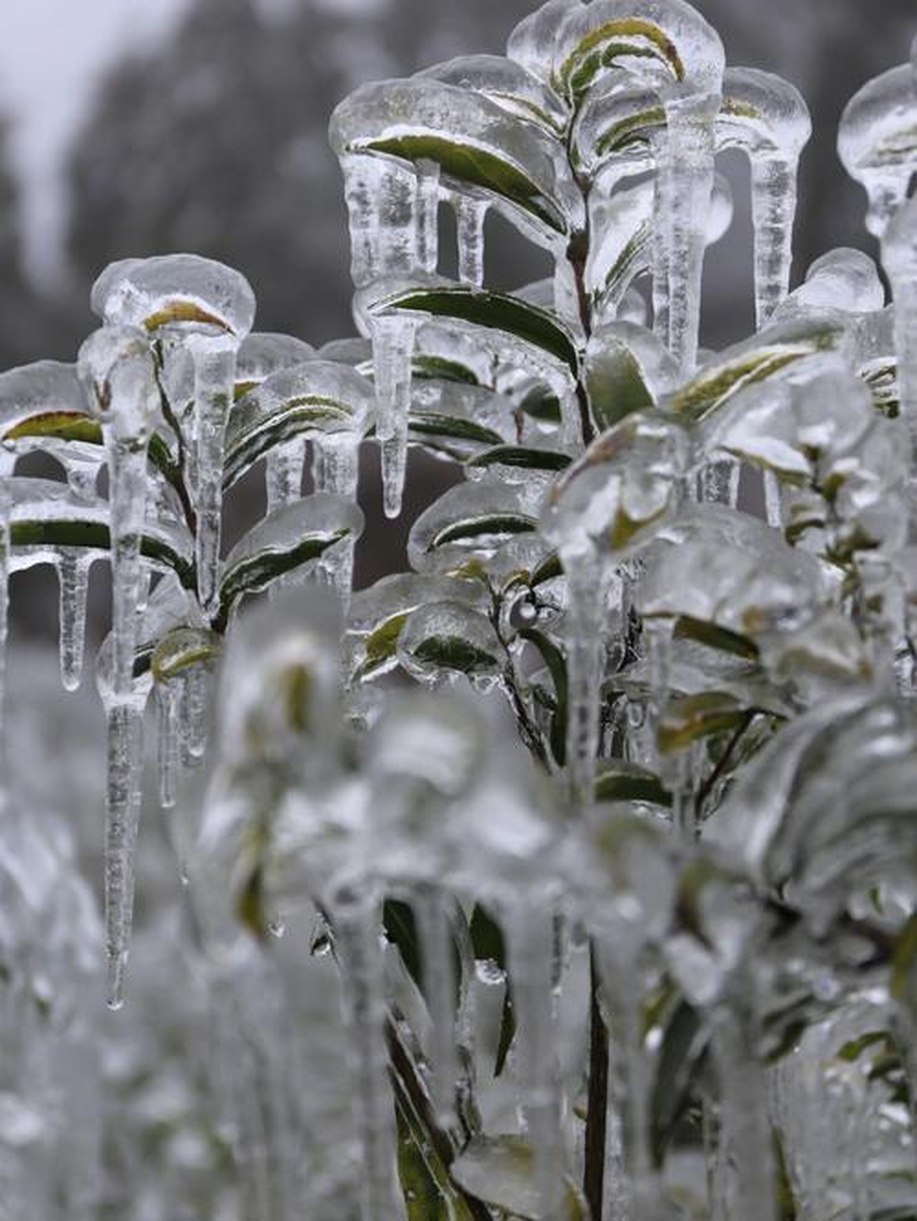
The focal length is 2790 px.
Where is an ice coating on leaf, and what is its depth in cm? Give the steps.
Location: (773, 169)
Opposite edges: (758, 70), (767, 319)
Size in the image = √((767 - 758)² + (319 - 70)²) = 249 px
Actual size ≈ 6.1 cm
Depth = focal length × actual size / size in the image = 2790 × 6.1 / 249 = 68.3 cm
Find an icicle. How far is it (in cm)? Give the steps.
Location: (120, 835)
Opposite edges: (112, 1007), (123, 699)
Size in the image = √((123 - 112)² + (1007 - 699)²) = 308 px
Actual size ≈ 7.5 cm
Depth = focal length × actual size / size in the image = 2790 × 7.5 / 308 = 67.9 cm
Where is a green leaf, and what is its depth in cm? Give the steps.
Location: (488, 314)
Opposite edges: (386, 296), (573, 340)
Size in the image = √((573 - 386)² + (340 - 296)²) = 192 px
Actual size ≈ 4.4 cm
Depth = focal length × actual size / size in the image = 2790 × 4.4 / 192 = 63.9 cm
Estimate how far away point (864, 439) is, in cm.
55.7
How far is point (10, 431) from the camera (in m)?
0.635
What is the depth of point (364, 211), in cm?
67.4
